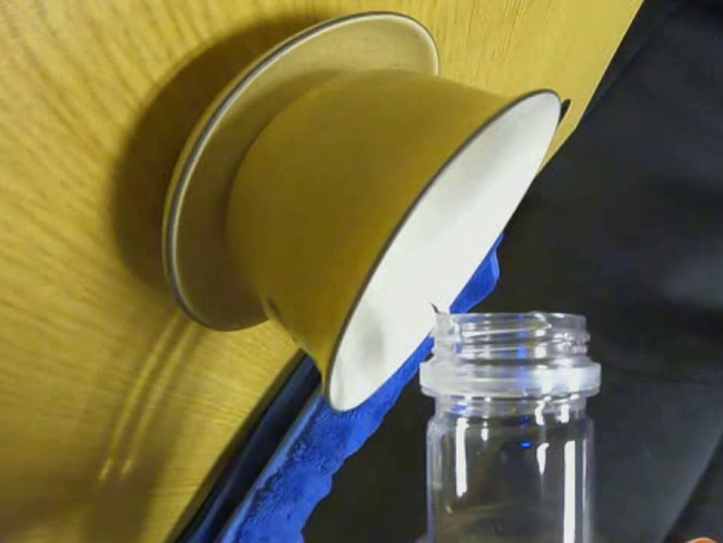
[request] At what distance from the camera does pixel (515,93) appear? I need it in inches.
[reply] Approx. 13.0 in
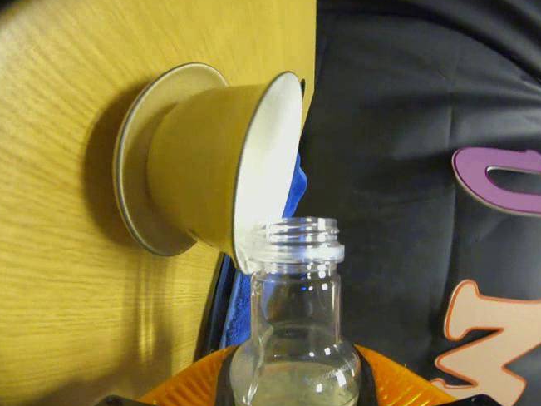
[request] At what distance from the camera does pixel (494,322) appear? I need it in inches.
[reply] Approx. 13.4 in
